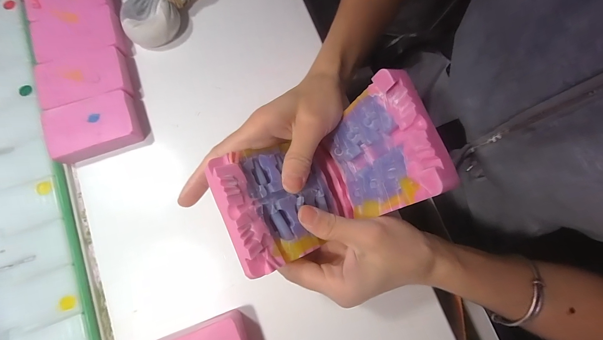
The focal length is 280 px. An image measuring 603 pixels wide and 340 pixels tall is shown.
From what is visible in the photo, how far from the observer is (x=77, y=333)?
0.208 metres

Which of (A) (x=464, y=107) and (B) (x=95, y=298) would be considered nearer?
(B) (x=95, y=298)

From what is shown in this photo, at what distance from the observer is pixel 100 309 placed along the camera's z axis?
220 mm

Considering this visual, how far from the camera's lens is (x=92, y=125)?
0.234 metres

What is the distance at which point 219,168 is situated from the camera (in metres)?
0.170

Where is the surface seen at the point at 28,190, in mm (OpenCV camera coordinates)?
(-225, 17, 228)

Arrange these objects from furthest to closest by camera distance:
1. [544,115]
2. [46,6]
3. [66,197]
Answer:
[46,6] → [66,197] → [544,115]

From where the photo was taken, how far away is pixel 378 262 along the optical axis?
0.578 ft

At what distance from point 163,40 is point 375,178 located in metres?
0.242

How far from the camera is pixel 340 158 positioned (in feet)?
0.736

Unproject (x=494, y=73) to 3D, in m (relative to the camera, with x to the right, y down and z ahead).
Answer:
(0.149, -0.074, 0.212)

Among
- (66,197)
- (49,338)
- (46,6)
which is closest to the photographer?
(49,338)

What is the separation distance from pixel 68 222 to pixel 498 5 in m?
0.378

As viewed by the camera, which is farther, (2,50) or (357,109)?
(2,50)

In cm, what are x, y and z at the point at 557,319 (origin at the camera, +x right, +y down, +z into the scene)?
(19.5, 11.3, 21.0)

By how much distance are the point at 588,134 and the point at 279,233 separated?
191 millimetres

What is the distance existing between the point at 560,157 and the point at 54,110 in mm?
383

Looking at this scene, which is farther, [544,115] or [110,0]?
[110,0]

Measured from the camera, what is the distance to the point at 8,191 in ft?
0.746

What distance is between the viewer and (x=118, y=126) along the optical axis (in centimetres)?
23.5

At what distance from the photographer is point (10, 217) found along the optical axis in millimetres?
223

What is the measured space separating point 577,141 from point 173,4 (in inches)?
13.16

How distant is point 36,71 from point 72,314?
208mm
